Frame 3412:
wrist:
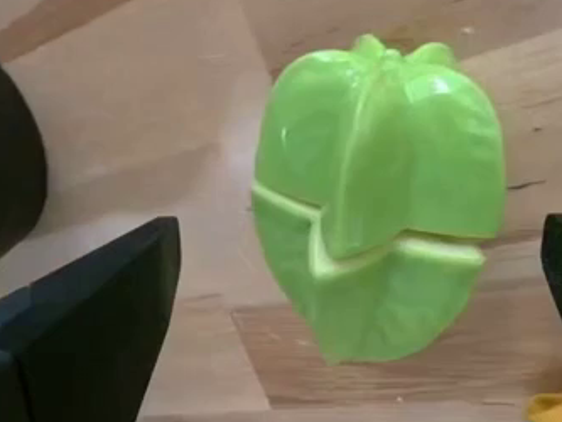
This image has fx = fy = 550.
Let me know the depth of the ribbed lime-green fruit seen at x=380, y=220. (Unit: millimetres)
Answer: 102
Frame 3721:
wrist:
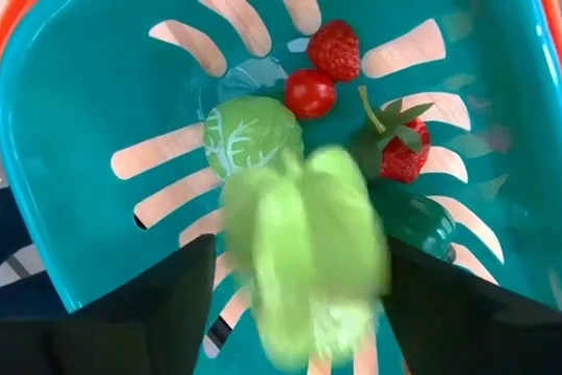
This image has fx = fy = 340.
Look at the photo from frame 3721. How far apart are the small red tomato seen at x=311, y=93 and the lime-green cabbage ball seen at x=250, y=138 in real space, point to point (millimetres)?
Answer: 36
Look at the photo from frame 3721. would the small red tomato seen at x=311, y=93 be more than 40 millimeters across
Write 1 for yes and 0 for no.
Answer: 0
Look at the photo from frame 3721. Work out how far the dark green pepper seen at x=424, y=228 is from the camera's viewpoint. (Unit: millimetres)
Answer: 146
